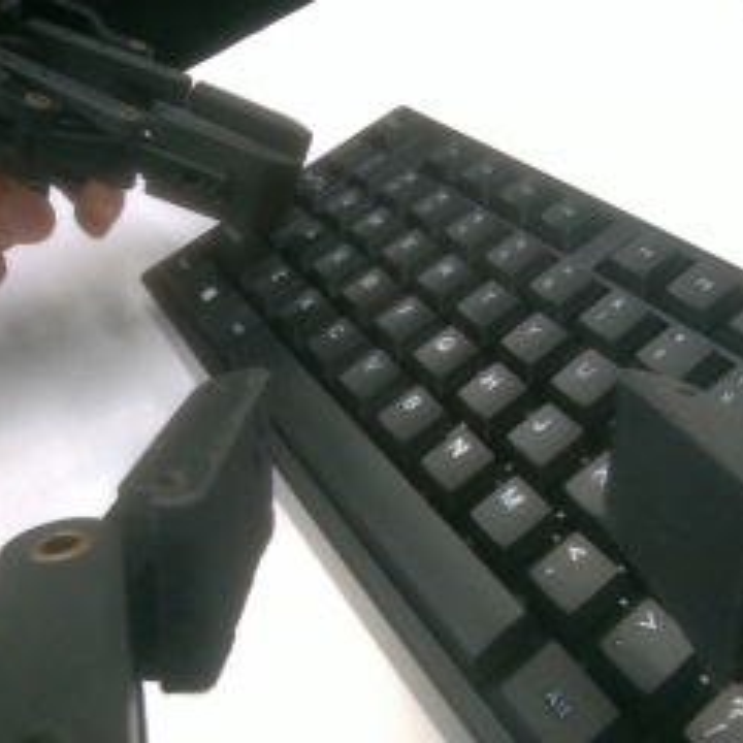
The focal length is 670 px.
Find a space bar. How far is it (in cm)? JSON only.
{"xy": [469, 611], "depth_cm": 13.6}
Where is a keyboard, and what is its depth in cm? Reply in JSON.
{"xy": [450, 301], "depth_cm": 19.4}
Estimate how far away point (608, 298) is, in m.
0.176
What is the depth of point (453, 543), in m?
0.147
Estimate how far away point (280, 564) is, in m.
0.175
